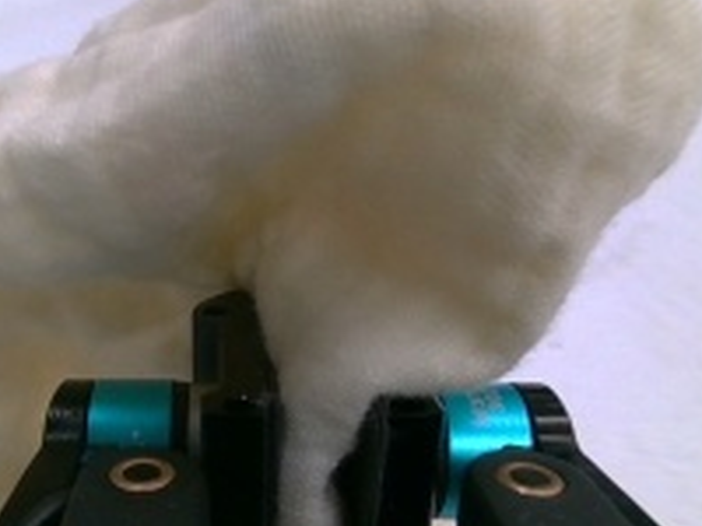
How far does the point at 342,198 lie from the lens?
0.09 meters

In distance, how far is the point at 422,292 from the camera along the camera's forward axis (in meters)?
0.09

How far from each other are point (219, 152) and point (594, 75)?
1.55 inches

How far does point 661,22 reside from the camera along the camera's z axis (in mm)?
81

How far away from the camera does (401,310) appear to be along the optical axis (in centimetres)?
8.8

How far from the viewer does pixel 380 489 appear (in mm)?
83

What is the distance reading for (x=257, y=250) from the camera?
0.10 m

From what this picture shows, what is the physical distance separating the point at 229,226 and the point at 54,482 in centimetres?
3.8

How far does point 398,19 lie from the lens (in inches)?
3.03

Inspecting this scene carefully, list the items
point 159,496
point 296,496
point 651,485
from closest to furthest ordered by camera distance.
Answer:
point 159,496, point 296,496, point 651,485

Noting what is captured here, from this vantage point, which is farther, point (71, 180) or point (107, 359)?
point (107, 359)

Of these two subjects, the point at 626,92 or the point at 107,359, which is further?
the point at 107,359

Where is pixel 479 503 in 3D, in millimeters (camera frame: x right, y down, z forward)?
(12, 23, 74)

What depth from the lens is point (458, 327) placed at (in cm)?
8.9

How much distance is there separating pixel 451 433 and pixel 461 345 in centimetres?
1.0

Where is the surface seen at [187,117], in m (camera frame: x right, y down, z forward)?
(-0.019, -0.017, 0.086)

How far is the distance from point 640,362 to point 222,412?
19.2 centimetres

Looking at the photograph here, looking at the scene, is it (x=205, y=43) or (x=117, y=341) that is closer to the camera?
(x=205, y=43)

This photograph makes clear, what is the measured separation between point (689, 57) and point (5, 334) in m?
0.10

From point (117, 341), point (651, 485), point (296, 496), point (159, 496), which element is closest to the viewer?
point (159, 496)

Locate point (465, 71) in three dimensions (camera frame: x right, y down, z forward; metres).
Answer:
(0.011, -0.018, 0.078)

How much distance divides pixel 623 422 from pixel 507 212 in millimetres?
161

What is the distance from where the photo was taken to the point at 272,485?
82 mm
